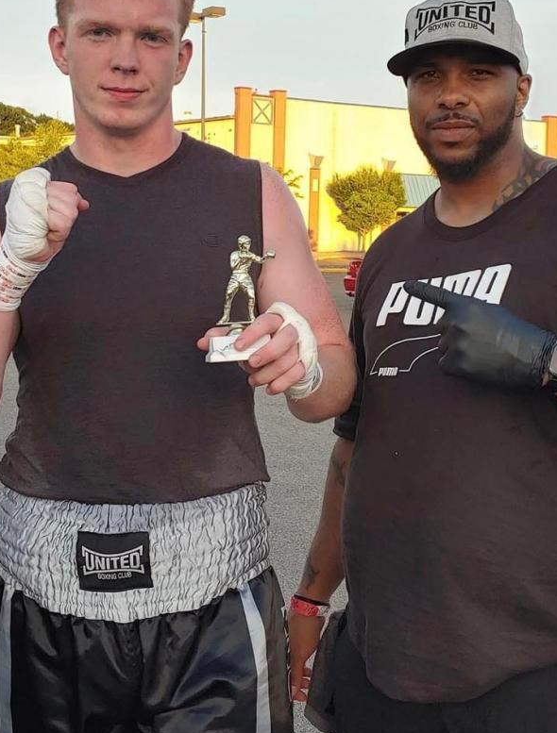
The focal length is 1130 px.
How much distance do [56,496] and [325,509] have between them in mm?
721

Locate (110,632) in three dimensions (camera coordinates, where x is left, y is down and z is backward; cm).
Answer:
(31, 48, -206)

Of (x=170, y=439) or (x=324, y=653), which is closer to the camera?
(x=170, y=439)

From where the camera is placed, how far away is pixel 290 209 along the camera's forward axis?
7.40ft

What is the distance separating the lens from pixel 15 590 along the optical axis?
2.16m

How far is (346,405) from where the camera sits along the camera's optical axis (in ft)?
7.39

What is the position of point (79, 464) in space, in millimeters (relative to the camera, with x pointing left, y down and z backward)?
(367, 182, -2114)

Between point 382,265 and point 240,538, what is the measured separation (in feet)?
2.17

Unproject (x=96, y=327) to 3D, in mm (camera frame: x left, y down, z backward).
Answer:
(330, -69, -2092)

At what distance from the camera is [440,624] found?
6.81 feet

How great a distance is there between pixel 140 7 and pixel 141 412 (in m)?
0.74

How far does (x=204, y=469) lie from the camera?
6.97 feet

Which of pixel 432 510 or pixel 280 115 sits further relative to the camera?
pixel 280 115

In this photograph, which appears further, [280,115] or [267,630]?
[280,115]

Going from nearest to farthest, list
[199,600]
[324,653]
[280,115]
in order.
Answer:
[199,600] < [324,653] < [280,115]

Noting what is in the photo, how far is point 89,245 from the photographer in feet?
6.95

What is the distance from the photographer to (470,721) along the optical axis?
208 cm

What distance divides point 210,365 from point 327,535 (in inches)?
26.6

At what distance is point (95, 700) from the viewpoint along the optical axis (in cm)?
205

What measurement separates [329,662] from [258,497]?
0.44m

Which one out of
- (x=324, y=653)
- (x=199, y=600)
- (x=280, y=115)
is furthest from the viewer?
(x=280, y=115)

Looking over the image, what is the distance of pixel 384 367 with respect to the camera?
2.27 m

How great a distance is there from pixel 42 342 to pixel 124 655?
1.94 feet
